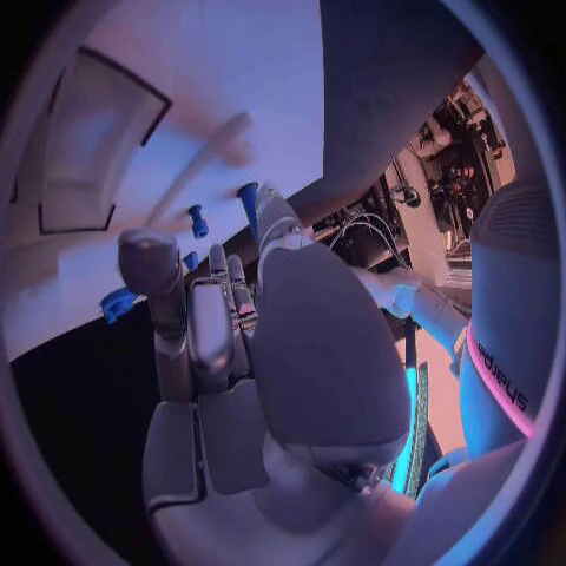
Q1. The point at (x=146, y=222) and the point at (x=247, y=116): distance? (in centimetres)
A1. 9.7 centimeters

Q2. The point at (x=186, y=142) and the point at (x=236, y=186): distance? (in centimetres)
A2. 6.1 centimeters

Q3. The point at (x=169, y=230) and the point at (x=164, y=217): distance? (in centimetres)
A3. 2.1 centimeters

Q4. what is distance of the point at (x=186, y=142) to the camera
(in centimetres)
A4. 6.6 centimeters

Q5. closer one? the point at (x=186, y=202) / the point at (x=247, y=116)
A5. The point at (x=247, y=116)

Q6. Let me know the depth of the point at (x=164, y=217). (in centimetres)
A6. 10.1 centimeters

